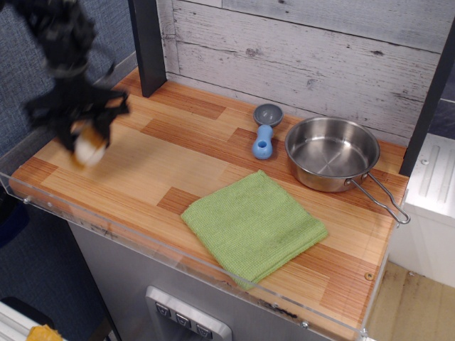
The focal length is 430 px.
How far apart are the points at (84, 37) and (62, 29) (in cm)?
1.8
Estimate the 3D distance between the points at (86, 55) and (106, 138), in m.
0.095
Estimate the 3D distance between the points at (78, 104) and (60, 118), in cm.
2.8
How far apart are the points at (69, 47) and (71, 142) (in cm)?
12.1
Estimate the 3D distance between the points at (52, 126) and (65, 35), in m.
0.104
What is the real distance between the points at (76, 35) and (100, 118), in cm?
9.0
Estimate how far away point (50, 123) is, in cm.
43.1
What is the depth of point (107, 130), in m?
0.458
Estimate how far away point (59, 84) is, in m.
0.404
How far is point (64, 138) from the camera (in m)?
0.449
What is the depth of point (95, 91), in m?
0.441
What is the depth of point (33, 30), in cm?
37.2
